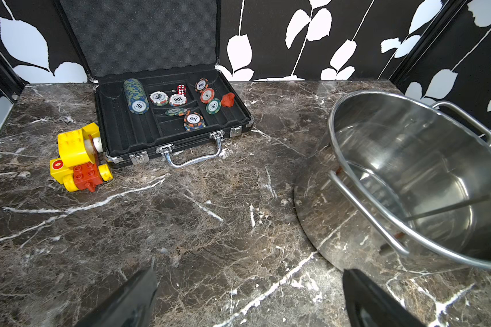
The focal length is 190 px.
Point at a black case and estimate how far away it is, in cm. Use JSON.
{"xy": [136, 137], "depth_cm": 37.7}
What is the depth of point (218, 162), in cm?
40.1
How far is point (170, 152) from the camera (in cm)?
37.0
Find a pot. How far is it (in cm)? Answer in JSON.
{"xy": [398, 162], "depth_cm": 39.3}
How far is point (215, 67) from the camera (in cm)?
51.9
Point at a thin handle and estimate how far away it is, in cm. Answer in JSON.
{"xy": [336, 180], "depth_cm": 22.0}
